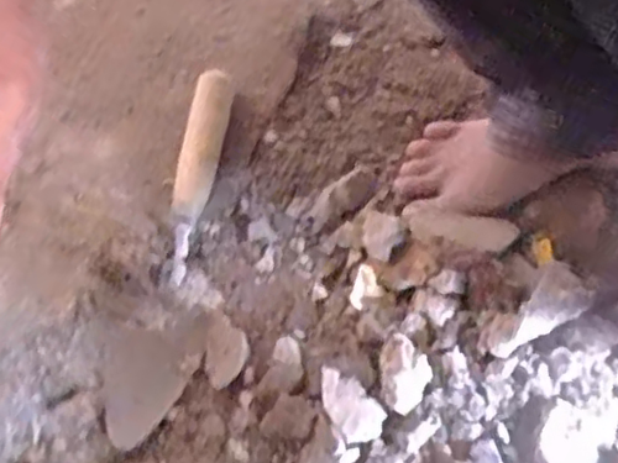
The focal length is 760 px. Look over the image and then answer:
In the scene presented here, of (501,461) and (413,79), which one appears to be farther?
(413,79)

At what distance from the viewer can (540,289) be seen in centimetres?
56.1

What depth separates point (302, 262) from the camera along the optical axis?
24.40 inches

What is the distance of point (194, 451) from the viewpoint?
54.9 cm

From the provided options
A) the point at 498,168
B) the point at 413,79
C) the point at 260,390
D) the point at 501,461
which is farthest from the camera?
the point at 413,79

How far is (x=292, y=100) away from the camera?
673mm

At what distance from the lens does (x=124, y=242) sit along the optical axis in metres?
0.596

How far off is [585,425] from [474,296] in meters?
0.117

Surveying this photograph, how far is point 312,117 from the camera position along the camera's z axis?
672 mm

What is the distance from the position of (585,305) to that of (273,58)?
0.338m

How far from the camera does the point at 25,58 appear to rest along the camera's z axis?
265 mm

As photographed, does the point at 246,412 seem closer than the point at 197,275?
Yes

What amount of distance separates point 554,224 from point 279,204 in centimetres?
22.4

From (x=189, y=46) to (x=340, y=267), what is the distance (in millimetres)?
248

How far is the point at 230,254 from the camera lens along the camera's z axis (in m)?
0.630

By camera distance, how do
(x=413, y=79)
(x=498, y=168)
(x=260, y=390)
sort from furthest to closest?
(x=413, y=79)
(x=498, y=168)
(x=260, y=390)

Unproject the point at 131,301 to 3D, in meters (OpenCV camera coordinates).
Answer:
(-0.139, 0.055, 0.598)

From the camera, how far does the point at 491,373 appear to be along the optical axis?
20.94 inches

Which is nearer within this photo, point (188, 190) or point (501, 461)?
point (501, 461)

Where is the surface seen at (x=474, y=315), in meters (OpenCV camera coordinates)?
(0.121, 0.061, 0.559)

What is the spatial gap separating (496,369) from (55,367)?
32.2 centimetres

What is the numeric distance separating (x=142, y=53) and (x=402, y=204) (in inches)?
10.76

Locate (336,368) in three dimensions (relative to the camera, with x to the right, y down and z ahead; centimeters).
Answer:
(2.1, 10.1, 56.6)
